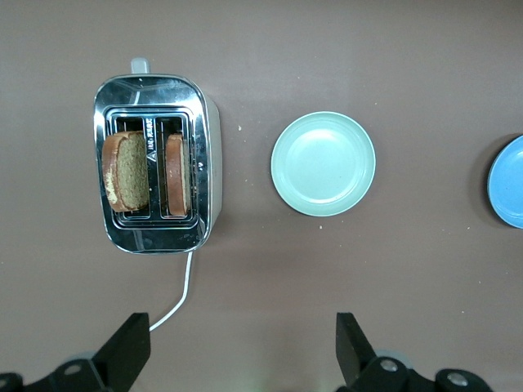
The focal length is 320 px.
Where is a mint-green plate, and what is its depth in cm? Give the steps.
Location: (324, 157)
Opposite edges: (271, 164), (375, 164)
Size in the image = 375 - 271 = 104 px
Physical size ≈ 19.7 cm
Distance = focal length × physical size / size in the image = 320 × 19.7 / 104 = 60.6 cm
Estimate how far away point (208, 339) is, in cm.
67.7
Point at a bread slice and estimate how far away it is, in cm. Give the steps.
Location: (124, 162)
Opposite edges: (121, 131), (127, 210)
Size in the image = √((127 - 121)² + (210 - 131)²) = 79 px
Physical size ≈ 10.2 cm
Distance = focal length × physical size / size in the image = 320 × 10.2 / 79 = 41.3 cm
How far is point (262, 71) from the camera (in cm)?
58.3
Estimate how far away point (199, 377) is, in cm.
69.4
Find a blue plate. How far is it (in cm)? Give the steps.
Location: (505, 177)
Opposite edges: (505, 148), (505, 221)
Size in the image = 221 - 148 = 73 px
Physical size ≈ 14.8 cm
Distance = focal length × physical size / size in the image = 320 × 14.8 / 73 = 64.9 cm
